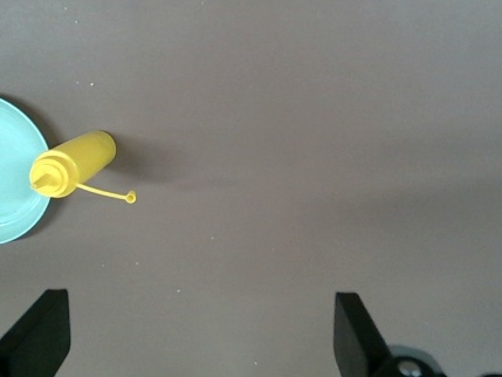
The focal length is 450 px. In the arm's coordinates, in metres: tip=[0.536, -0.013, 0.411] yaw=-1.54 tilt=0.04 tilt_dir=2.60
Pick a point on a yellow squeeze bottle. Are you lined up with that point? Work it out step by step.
Yellow squeeze bottle: at (60, 171)
Where the gripper would land: (230, 137)
Error right in the picture ≈ -0.157 m
Error up in the picture ≈ -0.008 m
Picture right, in the arm's axes = (cos(yaw), sin(yaw)) = (cos(-1.54), sin(-1.54)) = (0.031, -1.000)
Picture up, in the arm's axes = (-sin(yaw), cos(yaw)) = (1.000, 0.031)
Move = error right × picture right + error up × picture up = -0.157 × (0.031, -1.000) + (-0.008) × (1.000, 0.031) = (-0.013, 0.157) m
New position = tip + move = (0.536, -0.013) + (-0.013, 0.157) = (0.523, 0.144) m
Distance to move = √((-0.013)² + 0.157²) = 0.158 m
Lined up (within 0.02 m)? 0.158 ≥ 0.02, so no
